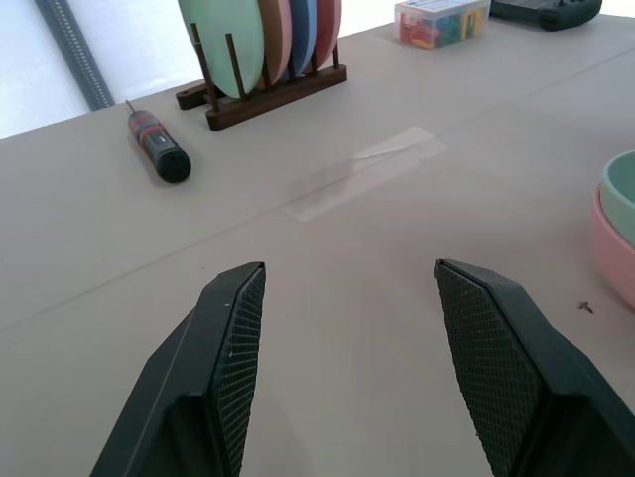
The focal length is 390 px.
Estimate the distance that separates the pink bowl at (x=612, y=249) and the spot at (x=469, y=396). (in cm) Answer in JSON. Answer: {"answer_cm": 19.0}
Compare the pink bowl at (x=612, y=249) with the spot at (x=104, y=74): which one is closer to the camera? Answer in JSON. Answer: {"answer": "pink bowl at (x=612, y=249)"}
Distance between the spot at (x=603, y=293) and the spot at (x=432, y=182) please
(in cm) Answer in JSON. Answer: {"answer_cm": 16.0}
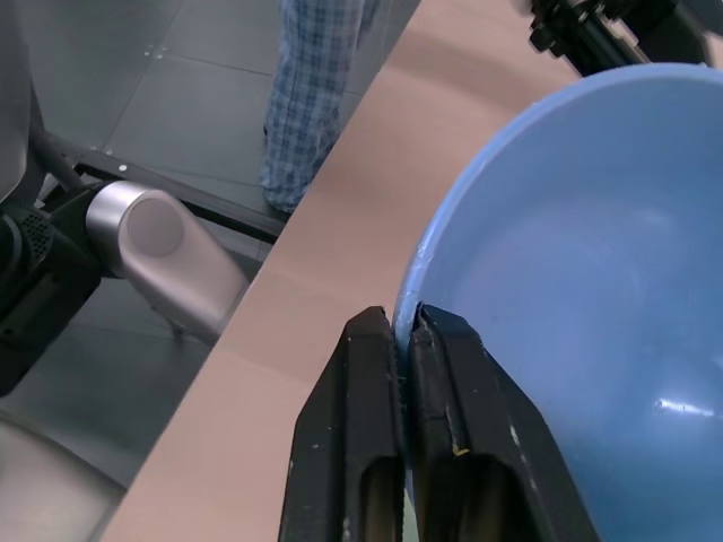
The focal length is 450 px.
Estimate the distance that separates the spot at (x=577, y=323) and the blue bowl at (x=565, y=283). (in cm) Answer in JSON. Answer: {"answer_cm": 1.3}
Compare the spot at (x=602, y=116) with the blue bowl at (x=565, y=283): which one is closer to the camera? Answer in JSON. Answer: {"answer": "spot at (x=602, y=116)"}
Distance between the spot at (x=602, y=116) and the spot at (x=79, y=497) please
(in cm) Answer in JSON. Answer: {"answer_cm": 45.7}
